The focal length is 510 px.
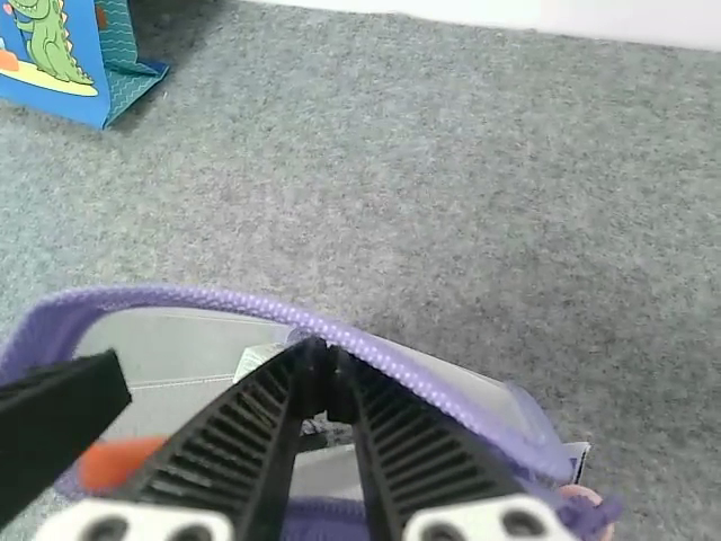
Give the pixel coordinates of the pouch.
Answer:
(170, 302)

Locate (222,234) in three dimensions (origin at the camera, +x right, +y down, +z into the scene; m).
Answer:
(-0.108, -0.026, 0.370)

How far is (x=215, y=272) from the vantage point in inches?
14.14

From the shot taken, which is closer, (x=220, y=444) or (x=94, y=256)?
(x=220, y=444)

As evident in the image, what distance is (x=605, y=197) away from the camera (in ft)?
1.02

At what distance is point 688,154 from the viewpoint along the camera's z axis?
12.13 inches

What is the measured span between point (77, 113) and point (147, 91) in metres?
0.06

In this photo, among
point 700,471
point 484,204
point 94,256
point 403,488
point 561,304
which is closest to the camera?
point 403,488

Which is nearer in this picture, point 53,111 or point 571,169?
point 571,169

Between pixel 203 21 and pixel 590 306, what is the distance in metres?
0.42

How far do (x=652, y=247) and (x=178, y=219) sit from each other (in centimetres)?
32.2

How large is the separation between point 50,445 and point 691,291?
29.7 centimetres

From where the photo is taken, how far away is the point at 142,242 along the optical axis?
38.6 cm

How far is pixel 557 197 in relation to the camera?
318 mm

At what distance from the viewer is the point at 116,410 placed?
145mm

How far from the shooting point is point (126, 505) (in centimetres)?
7.2

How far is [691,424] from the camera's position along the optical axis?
0.830ft

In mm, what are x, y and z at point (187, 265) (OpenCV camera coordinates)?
(-133, -4, 367)
